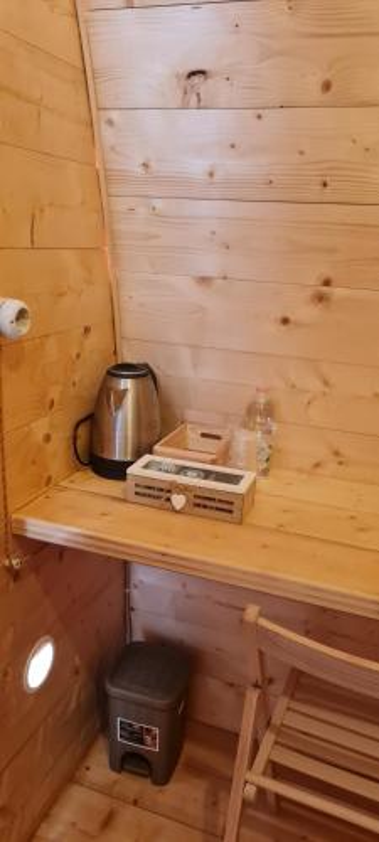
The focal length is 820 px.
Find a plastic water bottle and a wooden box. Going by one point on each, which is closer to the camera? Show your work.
Plastic water bottle: pixel (263, 431), depth ≈ 171.4 cm
Wooden box: pixel (191, 487), depth ≈ 151.2 cm
Depths: 151.2 < 171.4
Closer: wooden box
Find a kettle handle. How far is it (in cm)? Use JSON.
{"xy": [74, 440], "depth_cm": 167.2}
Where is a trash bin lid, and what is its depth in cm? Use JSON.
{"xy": [150, 674], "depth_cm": 181.4}
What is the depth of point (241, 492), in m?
1.49
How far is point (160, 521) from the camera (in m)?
1.50
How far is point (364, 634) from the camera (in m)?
1.75
